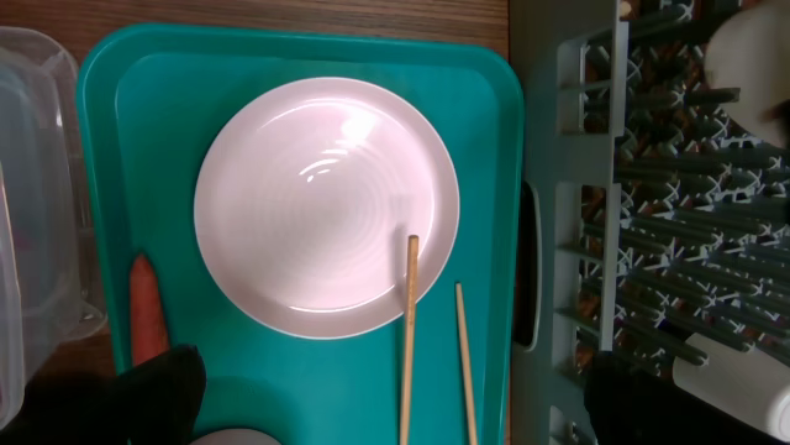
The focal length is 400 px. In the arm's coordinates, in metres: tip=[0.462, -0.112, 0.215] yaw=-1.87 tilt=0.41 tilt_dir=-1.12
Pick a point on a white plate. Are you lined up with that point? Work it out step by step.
White plate: pixel (327, 181)
Where the gripper would land: (305, 219)
Error right in the image ≈ 0.016 m
Error up in the image ≈ 0.028 m
Image right, in the arm's axes = (cos(yaw), sin(yaw)) = (cos(-1.87), sin(-1.87)) = (-0.295, -0.956)
Image up, in the arm's axes = (-sin(yaw), cos(yaw)) = (0.956, -0.295)
Move = error right · image right + error up · image up = 0.016 · (-0.295, -0.956) + 0.028 · (0.956, -0.295) = (0.022, -0.024) m
Target = tip + move = (0.462, -0.112) + (0.022, -0.024) = (0.484, -0.136) m
Distance to move = √(0.022² + (-0.024)²) = 0.033 m
Lined up (within 0.02 m)? 0.033 ≥ 0.02, so no
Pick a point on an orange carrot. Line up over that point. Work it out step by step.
Orange carrot: pixel (149, 328)
Where the gripper would land: (305, 219)
Error right in the image ≈ -0.105 m
Error up in the image ≈ -0.067 m
Image right, in the arm's axes = (cos(yaw), sin(yaw)) = (cos(-1.87), sin(-1.87)) = (-0.295, -0.956)
Image up, in the arm's axes = (-sin(yaw), cos(yaw)) = (0.956, -0.295)
Move = error right · image right + error up · image up = -0.105 · (-0.295, -0.956) + (-0.067) · (0.956, -0.295) = (-0.033, 0.120) m
Target = tip + move = (0.462, -0.112) + (-0.033, 0.120) = (0.429, 0.008) m
Distance to move = √((-0.033)² + 0.120²) = 0.124 m
Lined up already (within 0.02 m)? 0.124 ≥ 0.02, so no
